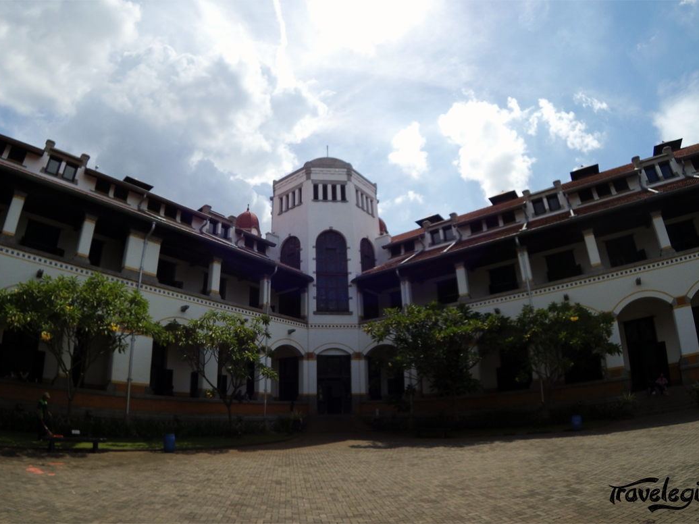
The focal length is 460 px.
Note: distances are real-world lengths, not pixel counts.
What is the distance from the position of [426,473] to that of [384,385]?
61.8 feet

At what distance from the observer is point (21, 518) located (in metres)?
6.98

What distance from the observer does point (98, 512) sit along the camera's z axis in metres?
7.60

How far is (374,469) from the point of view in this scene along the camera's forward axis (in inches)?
495

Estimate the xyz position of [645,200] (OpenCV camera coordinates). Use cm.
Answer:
(1365, -285, 2176)

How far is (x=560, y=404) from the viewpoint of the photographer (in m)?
22.0

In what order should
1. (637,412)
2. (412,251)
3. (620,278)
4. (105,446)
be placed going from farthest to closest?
(412,251) > (620,278) > (637,412) > (105,446)

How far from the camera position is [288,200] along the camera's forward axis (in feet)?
116

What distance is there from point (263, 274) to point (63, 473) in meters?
17.9

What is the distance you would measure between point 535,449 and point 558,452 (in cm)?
106

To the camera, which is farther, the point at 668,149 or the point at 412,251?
the point at 412,251

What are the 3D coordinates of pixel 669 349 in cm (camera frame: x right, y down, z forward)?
(1530, 419, 2258)

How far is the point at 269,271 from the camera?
1094 inches

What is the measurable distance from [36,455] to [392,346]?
1784cm

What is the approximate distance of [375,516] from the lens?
7.94 metres

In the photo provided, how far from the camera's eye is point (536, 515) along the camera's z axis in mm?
7619

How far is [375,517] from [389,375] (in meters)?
21.3

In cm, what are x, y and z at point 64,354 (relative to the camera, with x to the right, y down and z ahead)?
(-1201, 388, 1896)

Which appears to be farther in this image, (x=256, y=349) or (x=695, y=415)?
(x=256, y=349)

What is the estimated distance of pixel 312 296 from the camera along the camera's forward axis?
101 feet

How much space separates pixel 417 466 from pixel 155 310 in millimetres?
14475

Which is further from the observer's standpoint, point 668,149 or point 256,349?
point 668,149

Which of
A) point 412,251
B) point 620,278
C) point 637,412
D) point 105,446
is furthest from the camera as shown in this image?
point 412,251
